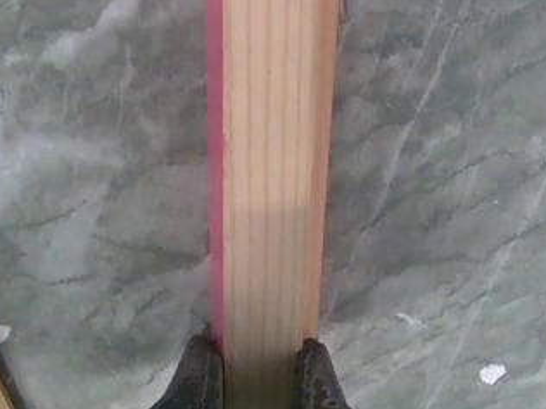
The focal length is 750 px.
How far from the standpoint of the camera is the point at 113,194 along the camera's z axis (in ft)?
0.44

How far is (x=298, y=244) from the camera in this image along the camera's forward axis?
0.415 feet

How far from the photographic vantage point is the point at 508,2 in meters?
0.14

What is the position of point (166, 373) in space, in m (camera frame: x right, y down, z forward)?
(-0.022, 0.035, 0.153)

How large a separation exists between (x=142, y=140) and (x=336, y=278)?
49 millimetres

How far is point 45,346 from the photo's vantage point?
0.473ft

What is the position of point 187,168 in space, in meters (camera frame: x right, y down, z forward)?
(-0.015, -0.006, 0.136)

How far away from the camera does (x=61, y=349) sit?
145 millimetres

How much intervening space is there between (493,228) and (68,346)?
0.09 m

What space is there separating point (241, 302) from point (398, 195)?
41 millimetres

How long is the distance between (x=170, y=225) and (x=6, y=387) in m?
0.05

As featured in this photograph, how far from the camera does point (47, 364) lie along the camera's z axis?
0.478 ft

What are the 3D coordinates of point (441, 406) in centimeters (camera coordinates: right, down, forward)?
(4.1, 4.9, 17.4)

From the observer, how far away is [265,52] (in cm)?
11.4

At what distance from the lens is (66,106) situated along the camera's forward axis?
12.7 centimetres

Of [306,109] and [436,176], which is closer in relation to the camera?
[306,109]

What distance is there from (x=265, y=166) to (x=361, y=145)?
1.13 inches

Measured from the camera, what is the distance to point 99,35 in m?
0.12

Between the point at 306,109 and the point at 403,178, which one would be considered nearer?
the point at 306,109
